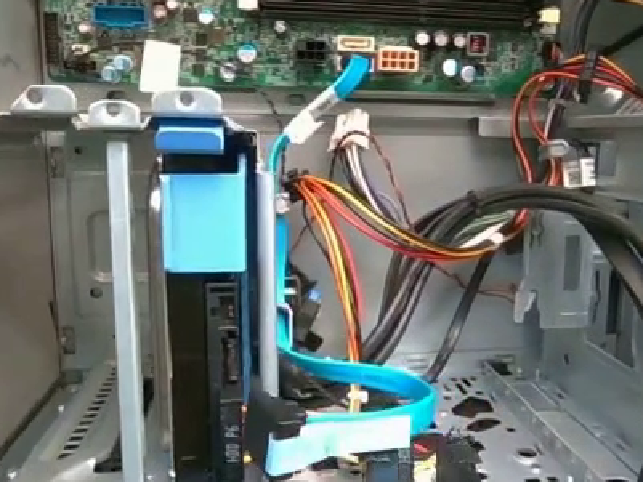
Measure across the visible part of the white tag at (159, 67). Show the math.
Physical size: about 1.4 cm
Endpoints: (141, 65), (179, 70)
Size in pixels = sqrt((179 - 141)^2 + (70 - 65)^2) = 38 px
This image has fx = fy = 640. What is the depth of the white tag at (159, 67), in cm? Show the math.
Depth = focal length * physical size / size in pixels = 640 * 1.4 / 38 = 23.6 cm
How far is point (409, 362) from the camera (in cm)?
33.8
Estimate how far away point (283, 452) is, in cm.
16.5
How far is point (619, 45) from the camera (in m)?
0.33
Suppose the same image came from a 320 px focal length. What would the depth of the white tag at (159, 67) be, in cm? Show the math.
Depth = focal length * physical size / size in pixels = 320 * 1.4 / 38 = 11.8 cm
